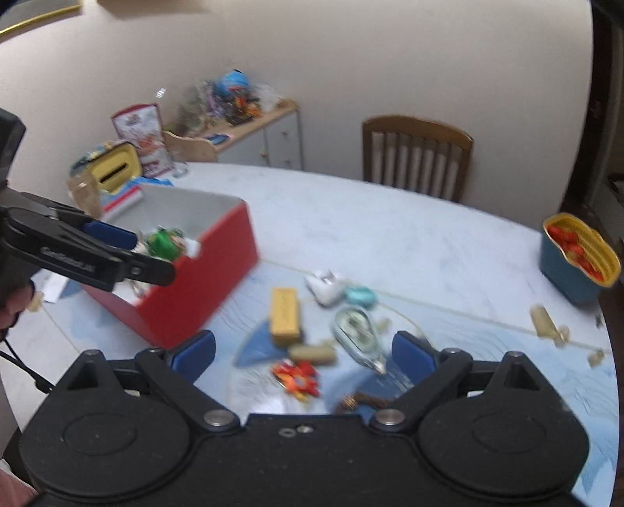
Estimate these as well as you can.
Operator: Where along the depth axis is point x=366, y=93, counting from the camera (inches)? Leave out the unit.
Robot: 41
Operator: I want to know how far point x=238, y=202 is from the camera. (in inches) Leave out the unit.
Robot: 15
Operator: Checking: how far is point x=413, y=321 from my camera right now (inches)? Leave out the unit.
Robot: 14
